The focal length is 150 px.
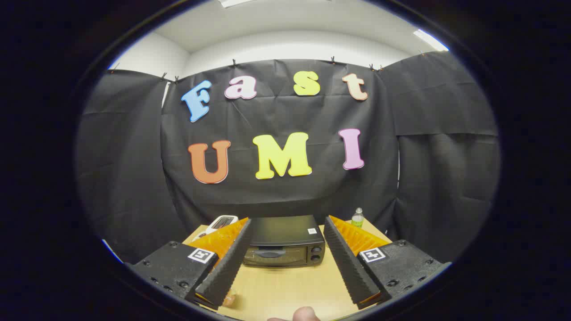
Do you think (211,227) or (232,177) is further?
(232,177)

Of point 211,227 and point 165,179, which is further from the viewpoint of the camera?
point 165,179

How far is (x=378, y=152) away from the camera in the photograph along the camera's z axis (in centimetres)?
93.3

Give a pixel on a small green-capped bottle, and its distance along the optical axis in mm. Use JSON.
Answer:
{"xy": [357, 218], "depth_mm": 583}

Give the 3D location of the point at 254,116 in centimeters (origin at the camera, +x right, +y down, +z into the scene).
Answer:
(-22.5, -37.1, 87.9)

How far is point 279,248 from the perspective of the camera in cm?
40.6

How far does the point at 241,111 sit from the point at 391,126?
1131 millimetres

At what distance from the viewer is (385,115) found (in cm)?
92.2

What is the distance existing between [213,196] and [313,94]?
1.052 m

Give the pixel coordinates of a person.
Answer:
(306, 314)

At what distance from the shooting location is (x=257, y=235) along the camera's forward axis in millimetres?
471

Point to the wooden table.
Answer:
(290, 290)

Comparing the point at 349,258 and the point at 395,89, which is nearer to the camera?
the point at 349,258

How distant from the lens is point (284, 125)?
90.6cm

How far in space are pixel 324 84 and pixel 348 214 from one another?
1135mm

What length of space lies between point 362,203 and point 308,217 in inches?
22.07

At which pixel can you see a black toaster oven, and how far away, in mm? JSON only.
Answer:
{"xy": [284, 243], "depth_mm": 422}

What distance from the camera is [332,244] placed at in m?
0.110

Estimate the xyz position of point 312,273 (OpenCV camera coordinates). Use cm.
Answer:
(9.0, 46.6, 40.6)

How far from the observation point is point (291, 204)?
0.854 m

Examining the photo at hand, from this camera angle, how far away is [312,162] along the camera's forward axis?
2.963 feet
